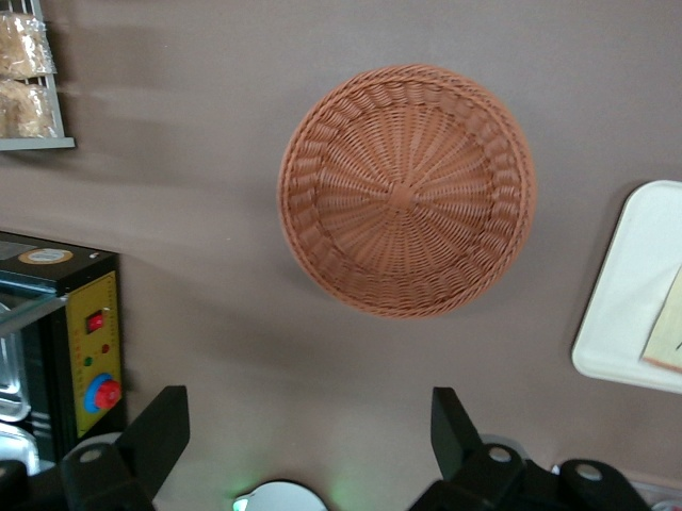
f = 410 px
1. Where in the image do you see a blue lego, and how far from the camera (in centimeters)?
I don't see a blue lego.
2. Find a yellow panel and give the pixel.
column 91, row 357
